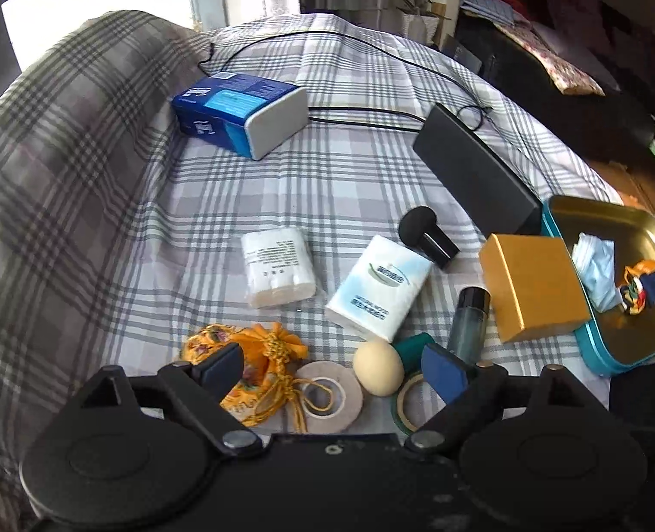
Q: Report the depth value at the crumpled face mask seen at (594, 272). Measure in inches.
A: Somewhere near 9.0in.
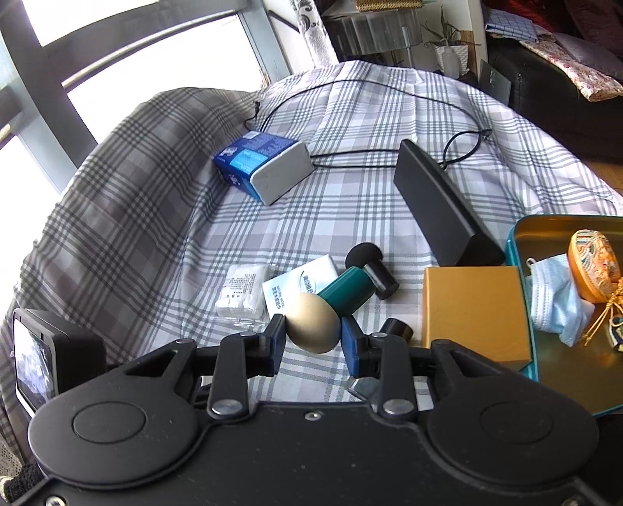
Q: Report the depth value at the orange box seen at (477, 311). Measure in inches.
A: Somewhere near 7.7in.
